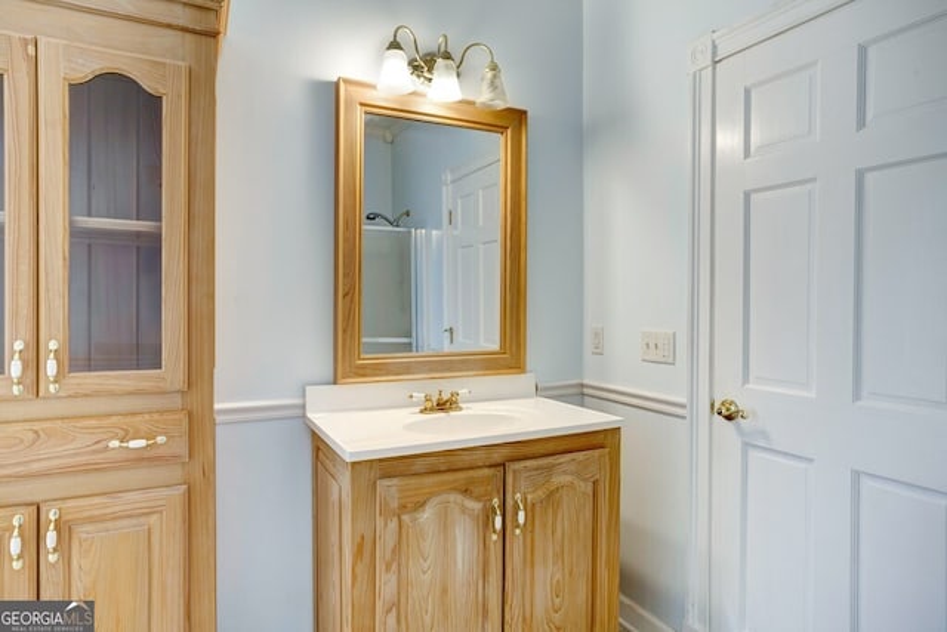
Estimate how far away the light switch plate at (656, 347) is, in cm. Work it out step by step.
Opposite edges: (640, 347), (675, 347)
Real span ~ 11.8 cm
Span in the image = 675 - 640 = 35 px
Focal length ~ 570 px
Distance = focal length * real span / span in the image = 570 * 11.8 / 35 = 192.2 cm
